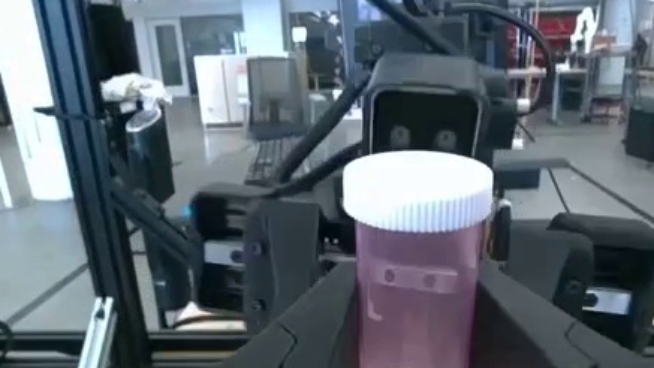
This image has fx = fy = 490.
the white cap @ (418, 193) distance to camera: 7.9 centimetres
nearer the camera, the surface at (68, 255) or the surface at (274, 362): The surface at (274, 362)
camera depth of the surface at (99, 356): 50.9 centimetres
